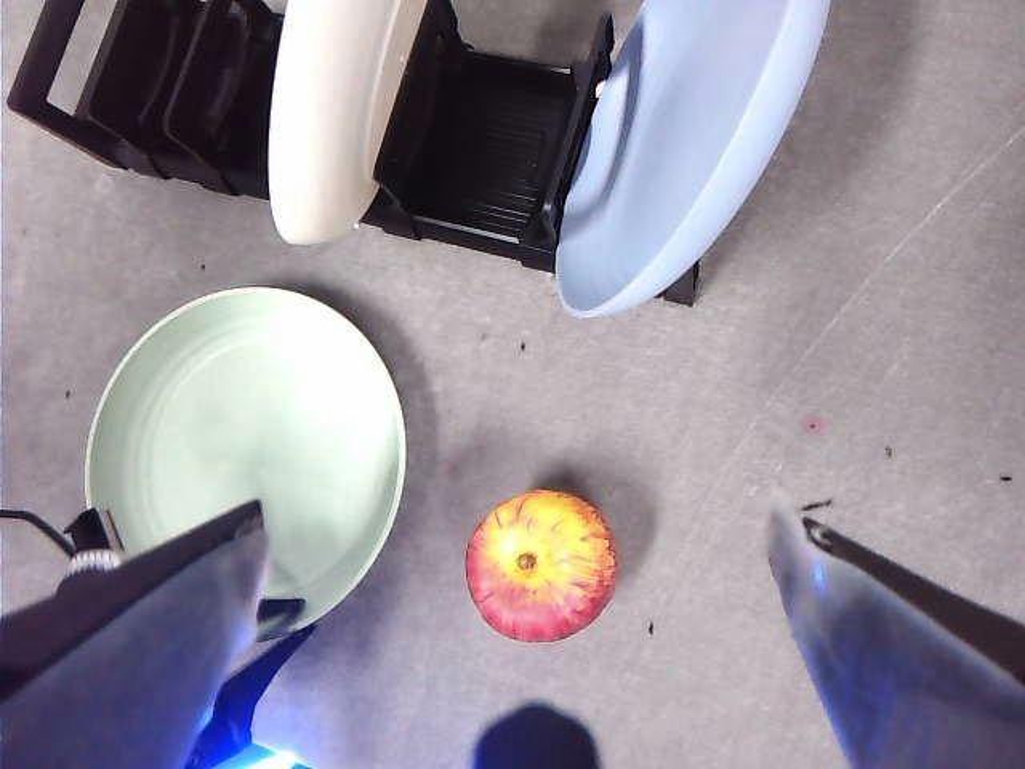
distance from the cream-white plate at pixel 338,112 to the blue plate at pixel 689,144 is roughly 151 millimeters
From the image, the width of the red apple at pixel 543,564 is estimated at 69 millimeters.
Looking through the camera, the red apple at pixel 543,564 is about 328 millimeters away.
